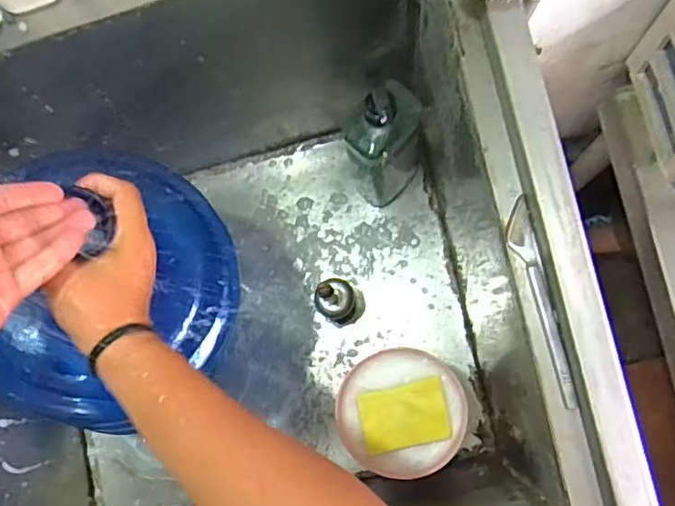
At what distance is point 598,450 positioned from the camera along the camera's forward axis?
0.408 meters

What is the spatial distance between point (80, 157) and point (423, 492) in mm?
621

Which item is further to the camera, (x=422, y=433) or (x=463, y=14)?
(x=422, y=433)

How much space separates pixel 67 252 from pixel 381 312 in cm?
52.5

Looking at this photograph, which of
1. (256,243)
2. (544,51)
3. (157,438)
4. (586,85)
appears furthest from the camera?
(256,243)

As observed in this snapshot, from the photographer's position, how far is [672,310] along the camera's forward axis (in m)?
0.642

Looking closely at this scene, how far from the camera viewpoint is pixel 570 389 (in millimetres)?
431

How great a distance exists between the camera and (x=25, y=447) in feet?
2.357

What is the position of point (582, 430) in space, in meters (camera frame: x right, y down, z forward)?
(0.184, 0.135, 0.423)

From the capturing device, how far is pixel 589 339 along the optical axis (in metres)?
0.418

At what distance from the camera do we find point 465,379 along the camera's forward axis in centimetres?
80.2

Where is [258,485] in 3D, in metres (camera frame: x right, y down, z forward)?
(-0.049, 0.143, 0.335)

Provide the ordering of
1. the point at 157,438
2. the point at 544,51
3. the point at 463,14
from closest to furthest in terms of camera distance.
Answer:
the point at 157,438 < the point at 463,14 < the point at 544,51

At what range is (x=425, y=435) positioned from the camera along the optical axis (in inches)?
25.13

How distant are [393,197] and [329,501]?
58.1 cm

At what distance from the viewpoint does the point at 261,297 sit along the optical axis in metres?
0.858

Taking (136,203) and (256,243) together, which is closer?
(136,203)

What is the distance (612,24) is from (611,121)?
128 millimetres

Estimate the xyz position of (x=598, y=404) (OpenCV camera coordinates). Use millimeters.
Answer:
(187, 111, 408)

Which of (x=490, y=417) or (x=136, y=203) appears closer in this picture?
(x=136, y=203)

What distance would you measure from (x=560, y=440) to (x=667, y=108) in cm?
39.0

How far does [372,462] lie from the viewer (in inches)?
25.20

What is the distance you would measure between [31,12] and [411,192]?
505 millimetres
